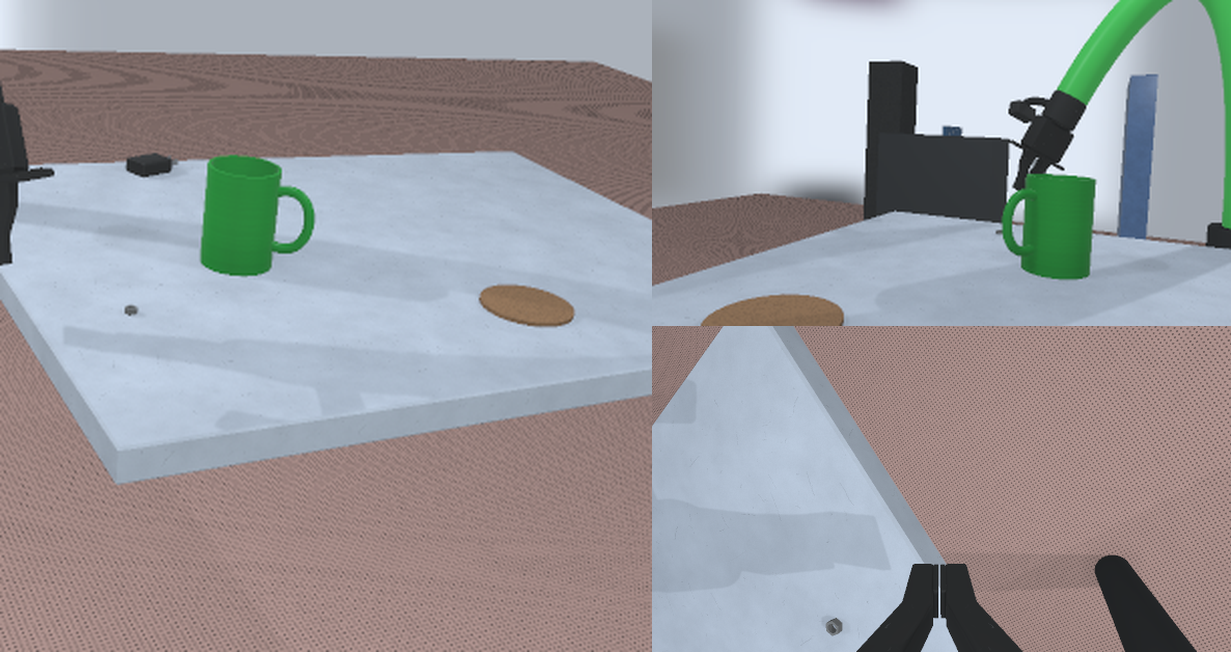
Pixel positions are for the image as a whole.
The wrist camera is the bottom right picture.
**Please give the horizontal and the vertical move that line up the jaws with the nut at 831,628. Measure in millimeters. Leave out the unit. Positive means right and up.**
(-73, -85)

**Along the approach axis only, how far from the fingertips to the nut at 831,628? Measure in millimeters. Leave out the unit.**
54

